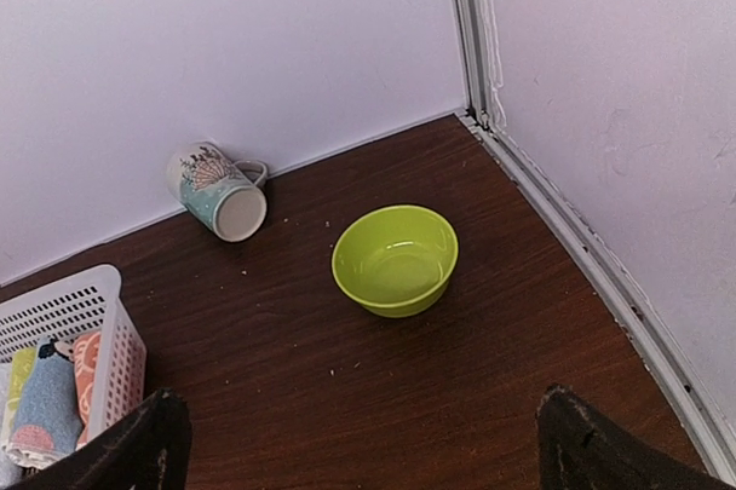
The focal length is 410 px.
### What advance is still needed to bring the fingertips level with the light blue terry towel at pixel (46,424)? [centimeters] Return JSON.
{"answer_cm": 9.8}

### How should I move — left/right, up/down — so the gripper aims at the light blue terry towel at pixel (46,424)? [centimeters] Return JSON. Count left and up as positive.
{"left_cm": 29.4, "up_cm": -21.8}

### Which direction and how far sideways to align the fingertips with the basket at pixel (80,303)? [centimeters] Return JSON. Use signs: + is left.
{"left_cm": 30.6}

